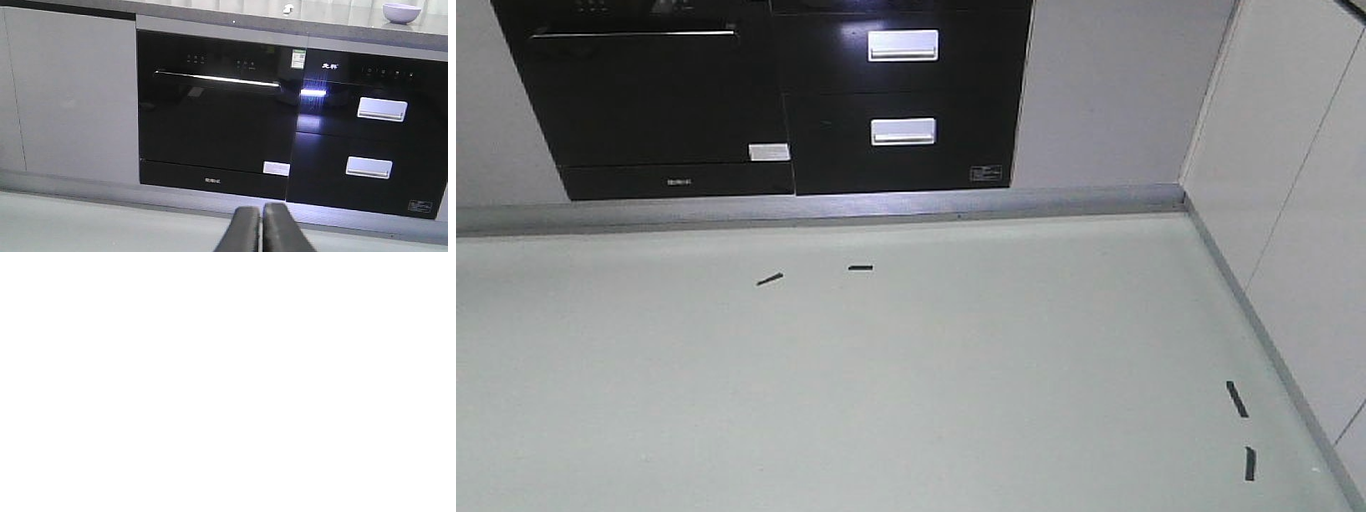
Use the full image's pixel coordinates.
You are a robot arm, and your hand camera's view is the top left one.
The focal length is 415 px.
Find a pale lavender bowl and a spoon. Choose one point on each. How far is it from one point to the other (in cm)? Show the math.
Pale lavender bowl: pixel (401, 13), depth ≈ 143.5 cm
Spoon: pixel (288, 7), depth ≈ 153.8 cm
Offset across the image ≈ 38.1 cm
Depth offset = 153.8 - 143.5 = 10.3 cm
Straight-line distance = sqrt(offset across the image^2 + depth offset^2) = sqrt(38.1^2 + 10.3^2) = 39.5 cm
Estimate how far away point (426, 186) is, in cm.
157.8
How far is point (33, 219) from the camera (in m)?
1.564
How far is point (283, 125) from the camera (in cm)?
152.0
